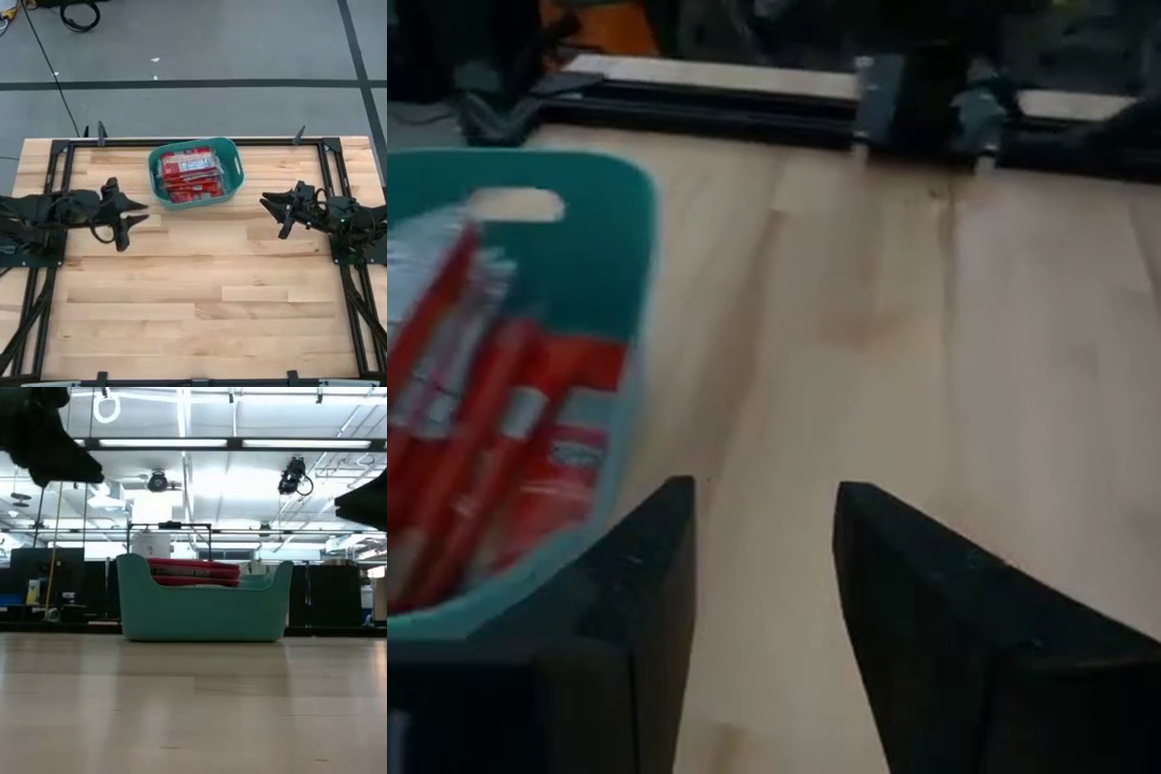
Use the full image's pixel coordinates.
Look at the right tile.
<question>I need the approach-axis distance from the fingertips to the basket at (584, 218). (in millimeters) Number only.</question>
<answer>305</answer>
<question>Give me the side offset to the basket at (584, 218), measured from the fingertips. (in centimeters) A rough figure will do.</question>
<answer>left by 8</answer>
